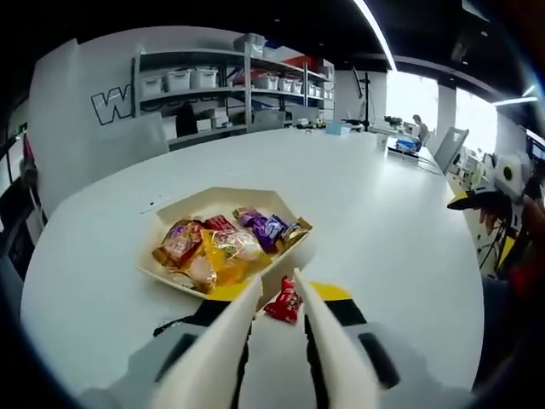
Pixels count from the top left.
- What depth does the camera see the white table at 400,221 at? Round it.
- 26 cm
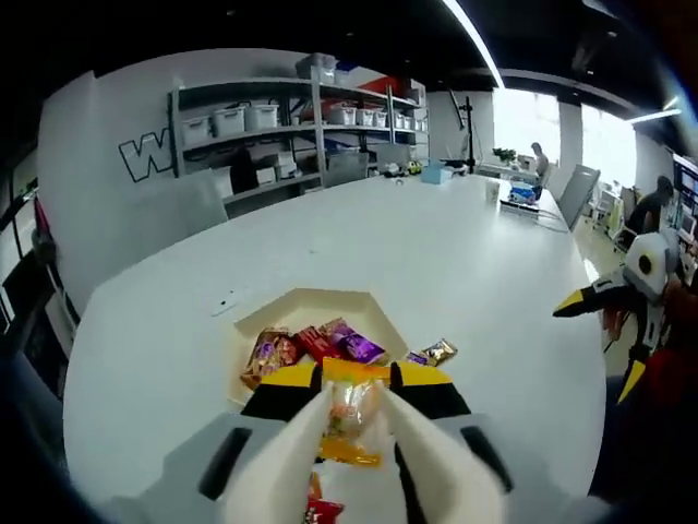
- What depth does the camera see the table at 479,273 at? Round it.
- 39 cm
